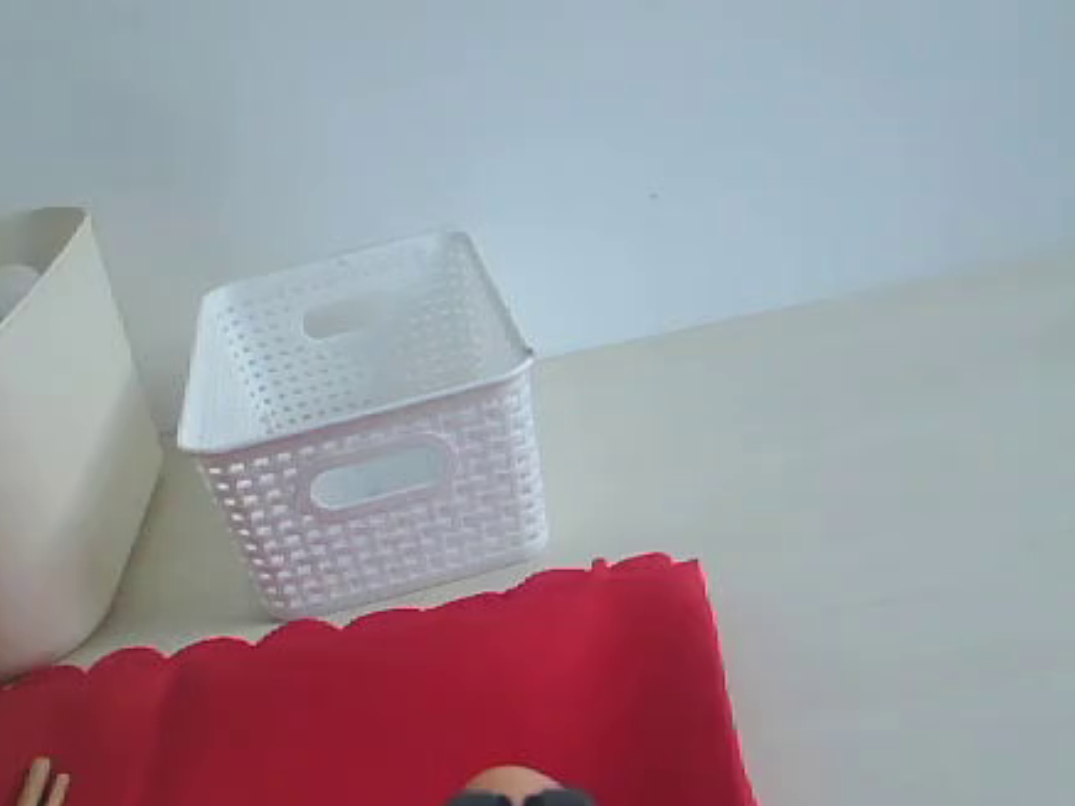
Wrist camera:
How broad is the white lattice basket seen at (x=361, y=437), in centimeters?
That'd be about 13.0 cm.
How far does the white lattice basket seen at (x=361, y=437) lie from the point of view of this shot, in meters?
Approximately 0.469 m.
